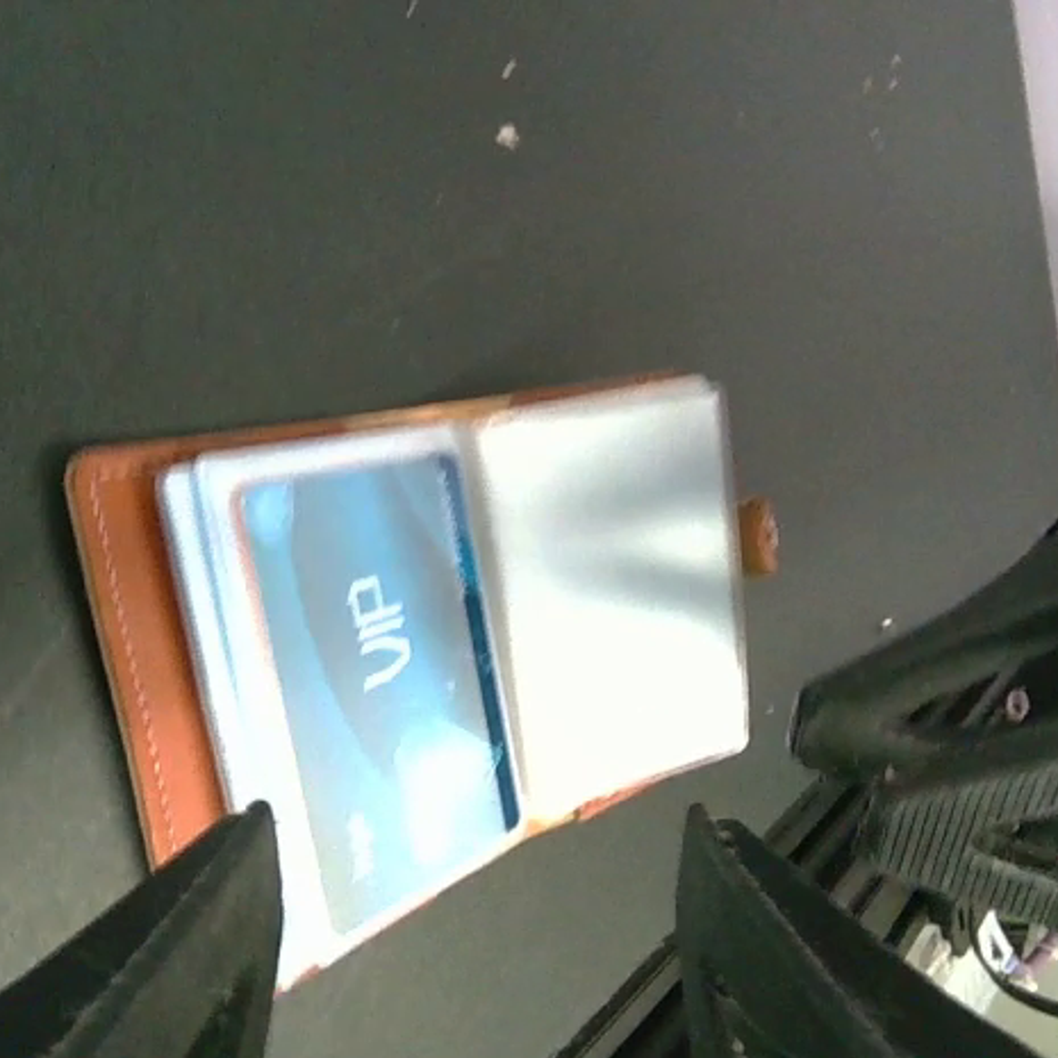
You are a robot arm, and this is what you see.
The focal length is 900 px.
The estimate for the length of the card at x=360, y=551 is 0.087 metres.
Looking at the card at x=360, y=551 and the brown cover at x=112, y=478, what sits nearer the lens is the brown cover.
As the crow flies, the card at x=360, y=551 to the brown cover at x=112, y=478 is 0.047 metres.
